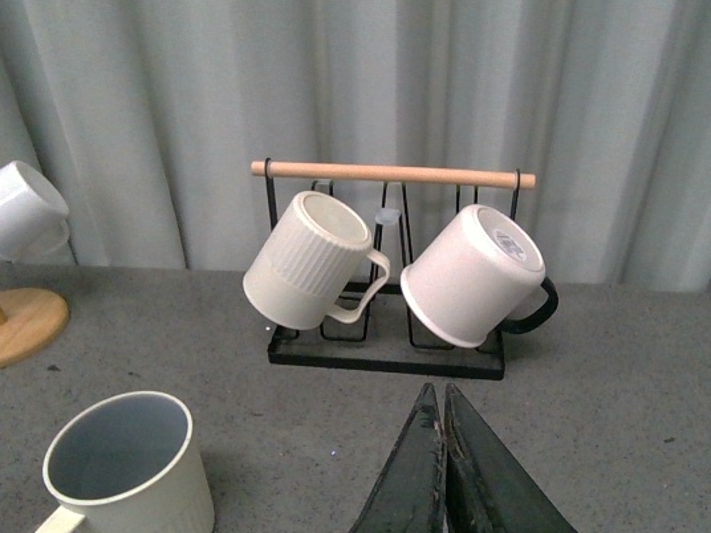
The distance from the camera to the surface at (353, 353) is 20.4 inches.
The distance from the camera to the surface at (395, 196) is 19.8 inches.
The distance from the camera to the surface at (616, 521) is 14.1 inches.
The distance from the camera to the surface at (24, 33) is 21.6 inches.
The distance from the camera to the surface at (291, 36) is 20.6 inches.
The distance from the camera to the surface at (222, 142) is 23.0 inches.
